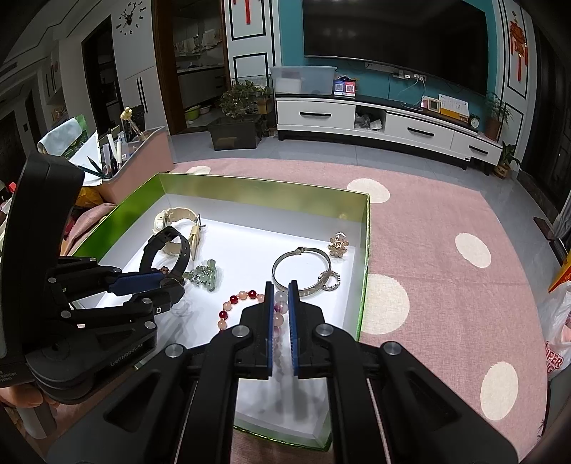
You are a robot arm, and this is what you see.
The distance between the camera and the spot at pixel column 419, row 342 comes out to 0.15 metres.
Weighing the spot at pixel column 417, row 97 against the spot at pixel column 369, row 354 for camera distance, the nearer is the spot at pixel column 369, row 354.
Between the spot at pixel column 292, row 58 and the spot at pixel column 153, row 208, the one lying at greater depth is the spot at pixel column 292, row 58.
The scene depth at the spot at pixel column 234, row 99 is 1.58 metres.
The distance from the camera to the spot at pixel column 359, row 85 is 1.47 metres.
